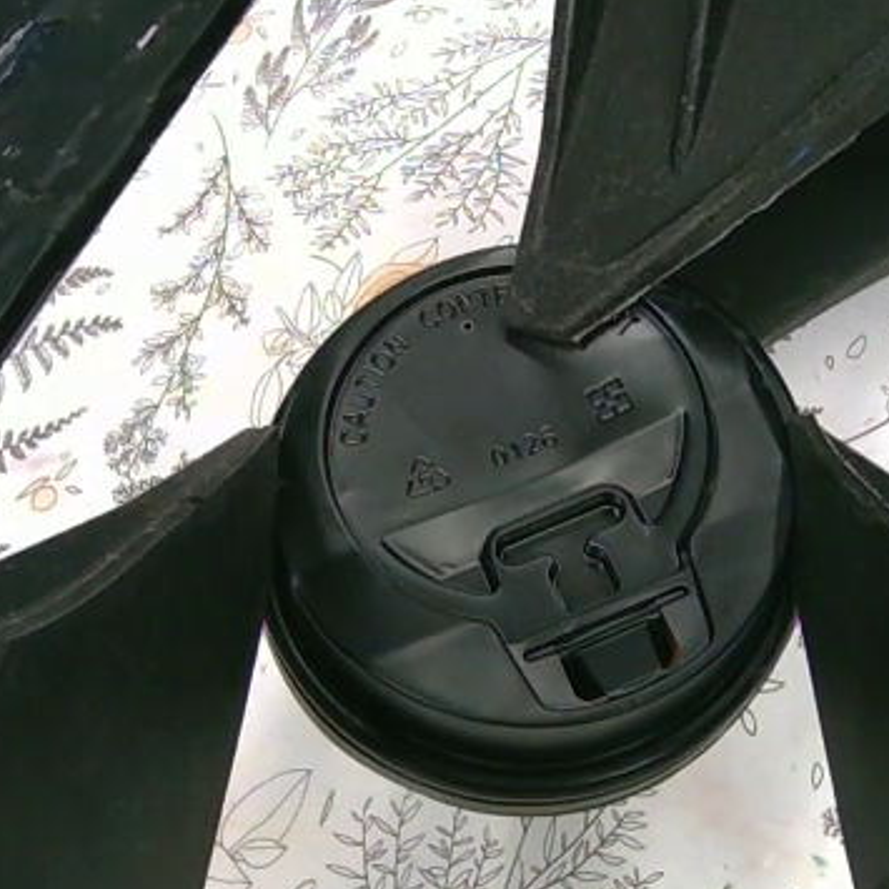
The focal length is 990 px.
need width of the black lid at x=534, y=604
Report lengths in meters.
I'd estimate 0.072 m.

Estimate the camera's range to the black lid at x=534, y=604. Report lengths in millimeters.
The depth is 134 mm.

